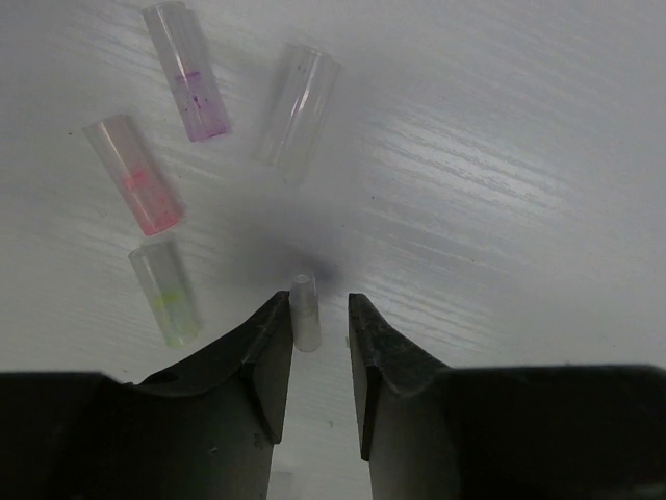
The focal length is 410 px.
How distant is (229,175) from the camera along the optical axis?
0.465ft

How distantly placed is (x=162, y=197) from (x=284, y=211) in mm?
42

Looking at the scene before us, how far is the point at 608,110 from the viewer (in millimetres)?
150

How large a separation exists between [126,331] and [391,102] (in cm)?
13.1

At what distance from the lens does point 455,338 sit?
0.580ft

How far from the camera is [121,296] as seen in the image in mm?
152

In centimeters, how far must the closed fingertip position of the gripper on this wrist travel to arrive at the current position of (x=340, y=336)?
2.8

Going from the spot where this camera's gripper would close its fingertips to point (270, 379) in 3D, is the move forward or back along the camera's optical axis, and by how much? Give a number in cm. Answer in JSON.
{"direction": "back", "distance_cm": 5.0}

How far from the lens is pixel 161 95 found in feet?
0.428

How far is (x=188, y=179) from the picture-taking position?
141 mm

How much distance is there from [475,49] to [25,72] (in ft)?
0.472

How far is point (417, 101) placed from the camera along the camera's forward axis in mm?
141

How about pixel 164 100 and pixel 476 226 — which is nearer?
pixel 164 100

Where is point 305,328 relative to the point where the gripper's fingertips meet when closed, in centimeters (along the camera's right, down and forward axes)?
(-0.6, 1.3, 1.2)

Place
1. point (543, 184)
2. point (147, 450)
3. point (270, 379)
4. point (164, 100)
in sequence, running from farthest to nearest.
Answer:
point (543, 184) → point (164, 100) → point (270, 379) → point (147, 450)

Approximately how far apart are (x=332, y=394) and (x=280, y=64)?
13.3cm

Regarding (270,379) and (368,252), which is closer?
(270,379)

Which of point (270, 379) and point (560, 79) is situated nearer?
point (270, 379)

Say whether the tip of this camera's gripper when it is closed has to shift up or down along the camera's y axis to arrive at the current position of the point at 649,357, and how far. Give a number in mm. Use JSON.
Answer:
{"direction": "down", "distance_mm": 33}

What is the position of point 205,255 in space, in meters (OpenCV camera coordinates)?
(-0.048, 0.000, 0.151)

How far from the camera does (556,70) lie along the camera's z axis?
14.2 centimetres

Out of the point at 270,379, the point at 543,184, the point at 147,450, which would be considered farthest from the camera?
the point at 543,184

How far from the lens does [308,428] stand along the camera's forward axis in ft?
0.605

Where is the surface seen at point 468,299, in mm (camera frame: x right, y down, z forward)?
(56, 18, 171)

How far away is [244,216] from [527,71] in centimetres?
11.2

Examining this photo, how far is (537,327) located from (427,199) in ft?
0.267

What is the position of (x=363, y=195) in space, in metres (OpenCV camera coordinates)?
(0.010, -0.022, 0.150)
